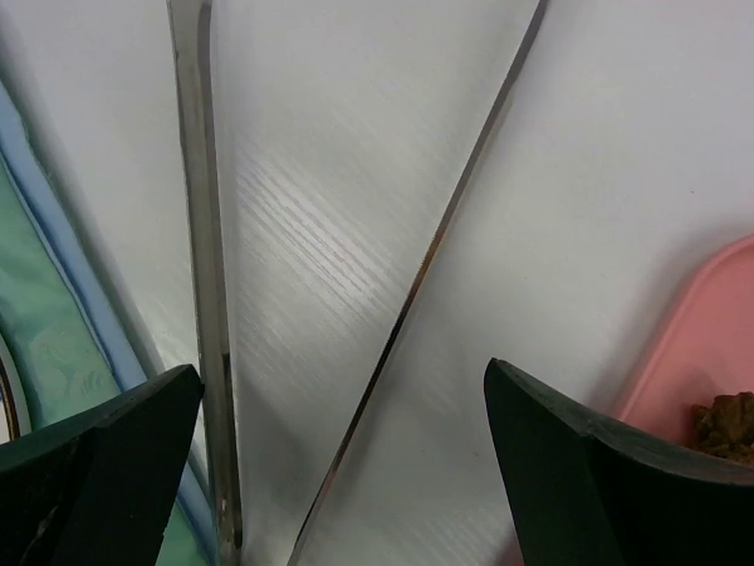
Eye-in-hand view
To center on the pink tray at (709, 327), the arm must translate right.
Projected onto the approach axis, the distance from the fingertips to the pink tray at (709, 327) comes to 14 mm.
